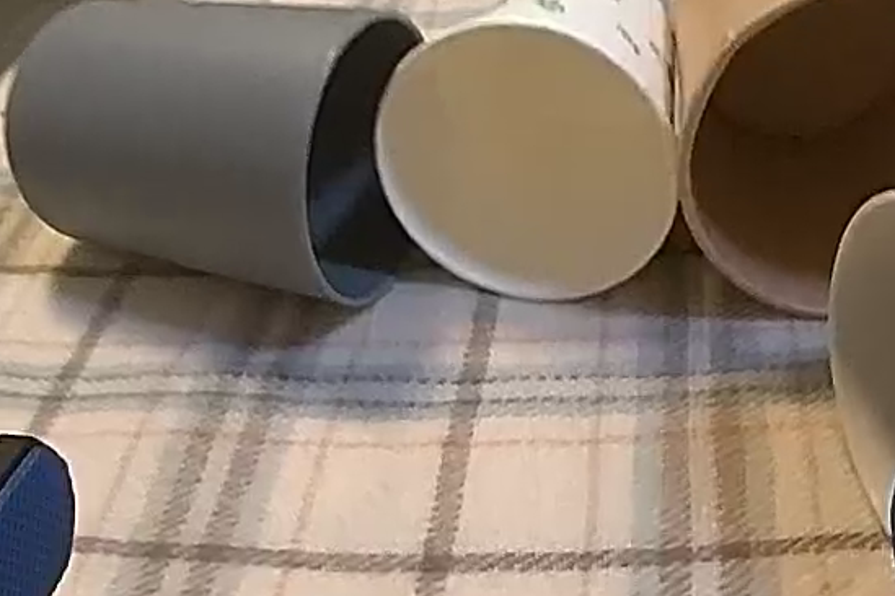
What is the depth value of the white cup at column 530, row 155 (meters)? Format: JSON
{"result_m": 0.231}
the grey cup at column 194, row 132 how wide
I need it in meters. Format: JSON
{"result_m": 0.065}
Need depth of the brown paper cup at column 838, row 74 from the camera. I need it in meters. Format: JSON
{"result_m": 0.273}
